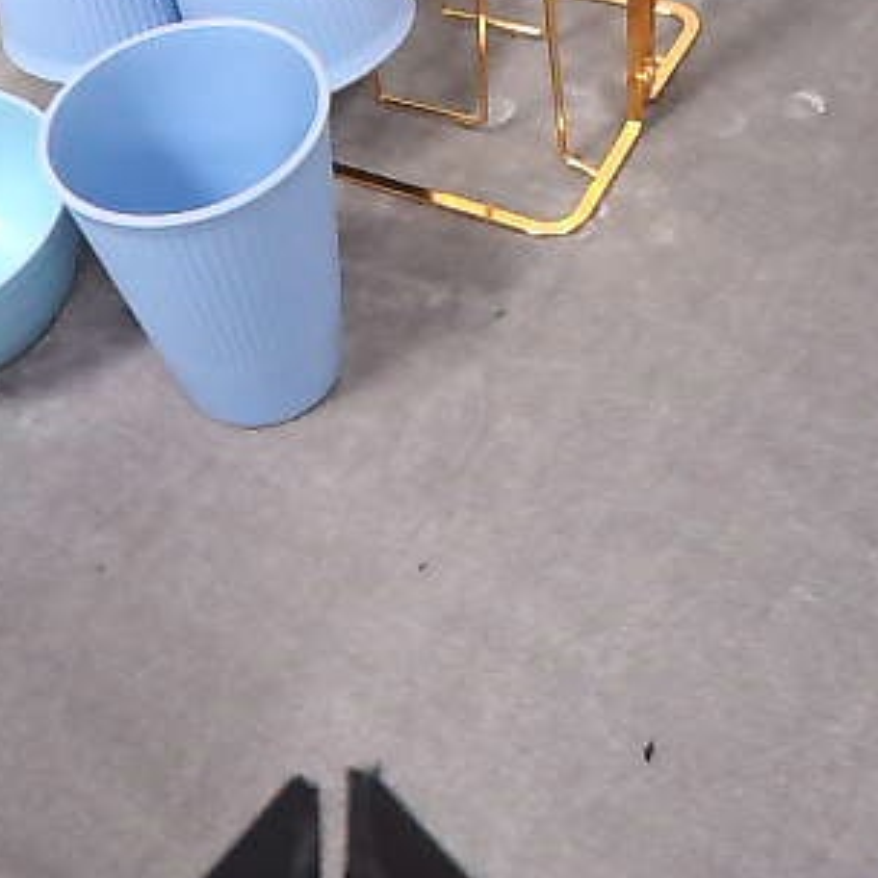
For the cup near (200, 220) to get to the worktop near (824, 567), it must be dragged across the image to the right.
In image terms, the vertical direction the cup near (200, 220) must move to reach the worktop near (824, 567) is down.
